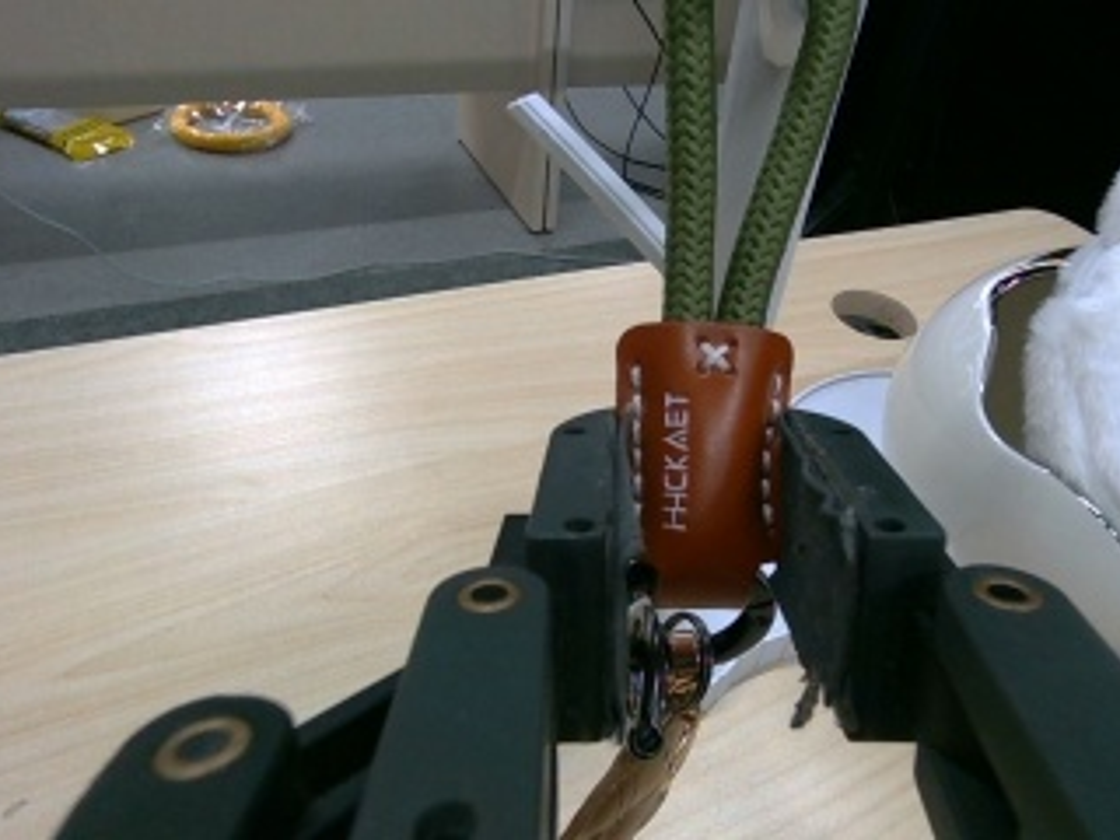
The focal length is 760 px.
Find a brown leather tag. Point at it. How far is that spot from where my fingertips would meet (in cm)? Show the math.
Where the fingertips would meet: at (705, 470), depth ≈ 11.4 cm
Brown leather tag: at (705, 456), depth ≈ 10.3 cm
Ahead = object depth − fingertip depth = 10.3 − 11.4 = -1.1 cm
Right of the fingertips ≈ -0.1 cm
Down from the fingertips ≈ -0.3 cm
Straight-line distance = √(ahead² + right² + down²) = √((-1.1)² + (-0.1)² + (-0.3)²) = 1.1 cm
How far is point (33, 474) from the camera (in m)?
0.269
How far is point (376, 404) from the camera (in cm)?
32.1
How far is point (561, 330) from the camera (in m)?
0.378
